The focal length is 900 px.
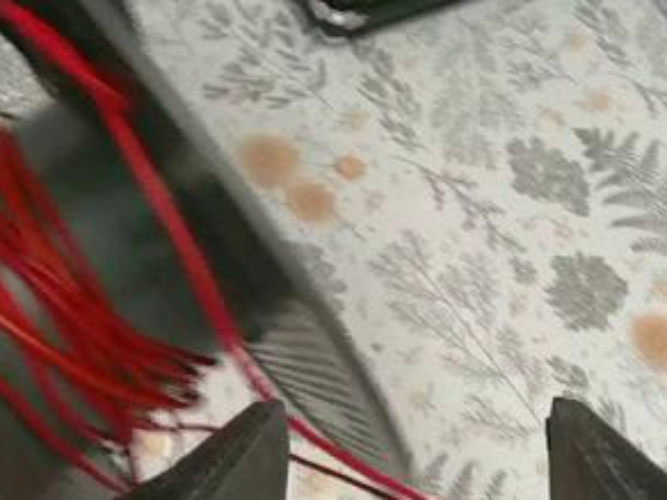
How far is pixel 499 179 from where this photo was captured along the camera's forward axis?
62.6cm

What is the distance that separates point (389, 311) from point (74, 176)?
0.37 meters

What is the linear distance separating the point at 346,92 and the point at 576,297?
0.701ft

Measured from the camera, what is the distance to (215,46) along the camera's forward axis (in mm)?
633

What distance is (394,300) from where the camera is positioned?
57.0 centimetres

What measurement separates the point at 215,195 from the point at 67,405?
0.07 m

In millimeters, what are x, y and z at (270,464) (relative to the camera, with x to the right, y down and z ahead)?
(-9, 31, 129)

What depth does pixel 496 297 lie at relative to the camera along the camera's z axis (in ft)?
1.91

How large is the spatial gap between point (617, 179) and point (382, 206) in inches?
7.17

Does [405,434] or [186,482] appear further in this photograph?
[405,434]

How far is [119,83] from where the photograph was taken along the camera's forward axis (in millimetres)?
171

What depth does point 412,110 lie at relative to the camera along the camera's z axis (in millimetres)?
639

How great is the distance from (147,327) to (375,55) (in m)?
0.47

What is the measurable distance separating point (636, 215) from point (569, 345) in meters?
0.12

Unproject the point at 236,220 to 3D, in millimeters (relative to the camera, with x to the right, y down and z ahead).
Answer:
(-18, -5, 171)

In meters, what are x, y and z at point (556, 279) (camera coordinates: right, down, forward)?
(0.151, 0.020, 0.598)

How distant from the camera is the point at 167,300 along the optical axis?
216mm

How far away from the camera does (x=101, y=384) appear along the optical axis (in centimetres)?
20.9

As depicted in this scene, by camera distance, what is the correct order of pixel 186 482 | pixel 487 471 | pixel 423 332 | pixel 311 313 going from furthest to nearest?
pixel 423 332
pixel 487 471
pixel 311 313
pixel 186 482

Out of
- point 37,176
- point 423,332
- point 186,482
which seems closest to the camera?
point 186,482

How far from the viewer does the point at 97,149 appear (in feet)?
0.70

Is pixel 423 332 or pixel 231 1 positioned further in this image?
pixel 231 1

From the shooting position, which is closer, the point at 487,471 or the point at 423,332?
the point at 487,471
